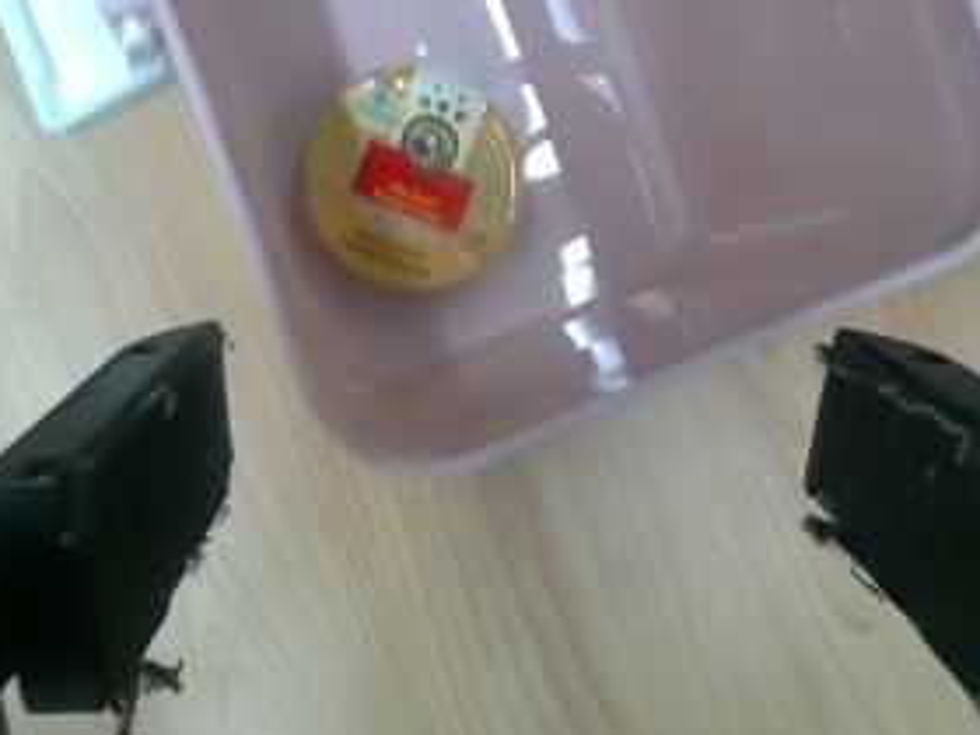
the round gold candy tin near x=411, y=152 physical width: 65 millimeters
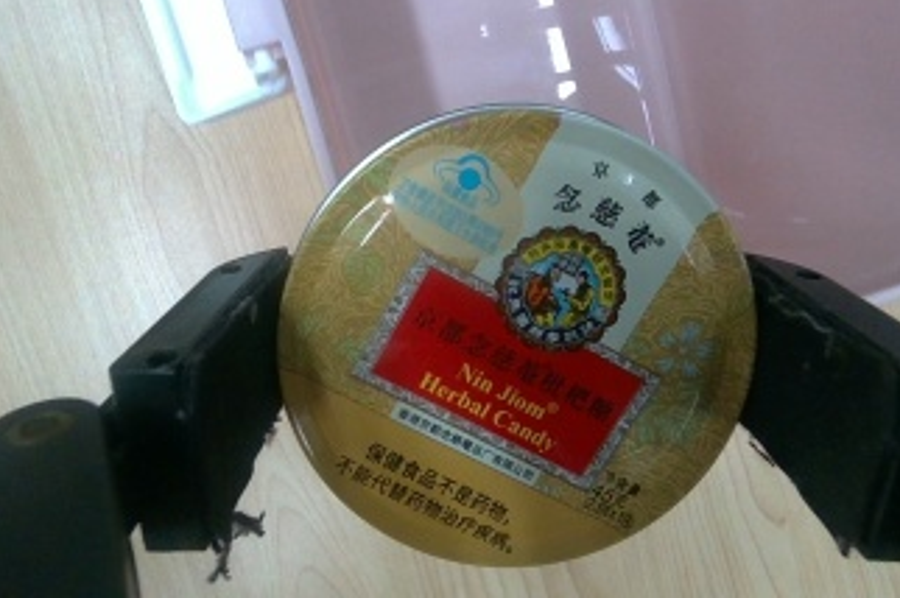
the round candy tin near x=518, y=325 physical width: 65 millimeters
